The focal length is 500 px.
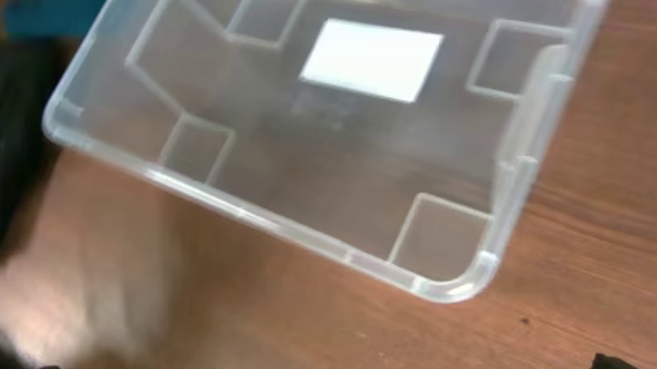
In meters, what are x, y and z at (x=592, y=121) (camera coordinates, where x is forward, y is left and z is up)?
(0.401, -0.206, 0.049)

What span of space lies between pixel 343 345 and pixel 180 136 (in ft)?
0.95

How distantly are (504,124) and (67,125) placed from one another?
37.8cm

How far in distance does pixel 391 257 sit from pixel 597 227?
0.15 meters

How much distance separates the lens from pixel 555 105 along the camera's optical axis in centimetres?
27.7

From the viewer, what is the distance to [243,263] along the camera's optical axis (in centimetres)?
46.3

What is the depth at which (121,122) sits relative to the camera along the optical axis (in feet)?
1.58

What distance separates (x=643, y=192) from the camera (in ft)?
1.21

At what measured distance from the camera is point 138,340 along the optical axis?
0.47 meters

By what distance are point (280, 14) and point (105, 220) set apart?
297mm

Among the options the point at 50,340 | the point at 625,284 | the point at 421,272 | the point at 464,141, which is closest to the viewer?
the point at 625,284

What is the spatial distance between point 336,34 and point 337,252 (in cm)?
29.5

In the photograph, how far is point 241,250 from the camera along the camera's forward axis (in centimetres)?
46.9

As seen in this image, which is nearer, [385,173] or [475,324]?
[475,324]

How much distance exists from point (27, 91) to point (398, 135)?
0.47m

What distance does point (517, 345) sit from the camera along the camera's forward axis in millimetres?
360

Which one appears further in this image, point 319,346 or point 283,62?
point 283,62

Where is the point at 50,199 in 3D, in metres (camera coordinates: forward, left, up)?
(0.586, 0.333, -0.019)

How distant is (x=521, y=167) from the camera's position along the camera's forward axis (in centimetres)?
26.9

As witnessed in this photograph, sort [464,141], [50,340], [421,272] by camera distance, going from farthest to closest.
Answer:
[50,340] > [464,141] > [421,272]

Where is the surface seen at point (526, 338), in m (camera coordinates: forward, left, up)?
(0.359, -0.142, -0.111)

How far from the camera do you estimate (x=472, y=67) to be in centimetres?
45.2
